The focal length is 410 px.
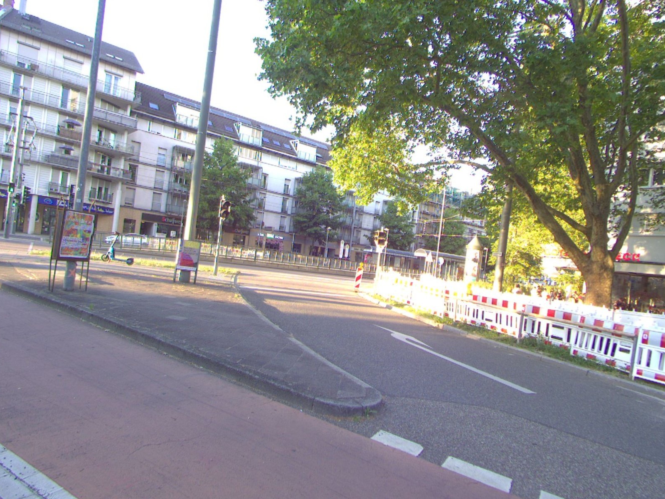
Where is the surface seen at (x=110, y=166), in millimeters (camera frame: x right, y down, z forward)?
(-25567, -9168, 47499)

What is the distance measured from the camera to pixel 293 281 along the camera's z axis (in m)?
22.2

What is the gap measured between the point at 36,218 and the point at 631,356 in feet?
174

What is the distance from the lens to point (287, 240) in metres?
63.1

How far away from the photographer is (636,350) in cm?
1221

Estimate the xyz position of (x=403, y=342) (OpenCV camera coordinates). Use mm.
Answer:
(1484, 1860, 8522)

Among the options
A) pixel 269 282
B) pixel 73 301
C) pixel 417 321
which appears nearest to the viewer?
pixel 73 301

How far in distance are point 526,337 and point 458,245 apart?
2704 inches

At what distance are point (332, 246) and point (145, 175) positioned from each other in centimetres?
2997

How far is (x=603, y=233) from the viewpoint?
15.4m

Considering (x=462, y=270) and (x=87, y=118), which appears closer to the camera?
(x=87, y=118)

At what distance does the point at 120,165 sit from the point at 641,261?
168 ft

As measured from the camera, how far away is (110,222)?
4899 cm

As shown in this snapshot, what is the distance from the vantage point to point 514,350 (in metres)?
9.59

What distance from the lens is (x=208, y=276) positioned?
56.9ft

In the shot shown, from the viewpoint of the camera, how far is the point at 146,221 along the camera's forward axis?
51328 millimetres

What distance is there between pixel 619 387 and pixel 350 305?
28.1 ft

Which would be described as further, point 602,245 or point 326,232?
point 326,232

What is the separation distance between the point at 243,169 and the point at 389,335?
5317 cm

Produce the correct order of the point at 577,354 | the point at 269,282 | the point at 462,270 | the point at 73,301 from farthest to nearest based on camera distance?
the point at 462,270
the point at 269,282
the point at 577,354
the point at 73,301

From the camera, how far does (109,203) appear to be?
4756cm

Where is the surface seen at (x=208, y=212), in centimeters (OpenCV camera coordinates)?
(-1474, -419, 4853)

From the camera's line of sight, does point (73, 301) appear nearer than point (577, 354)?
Yes
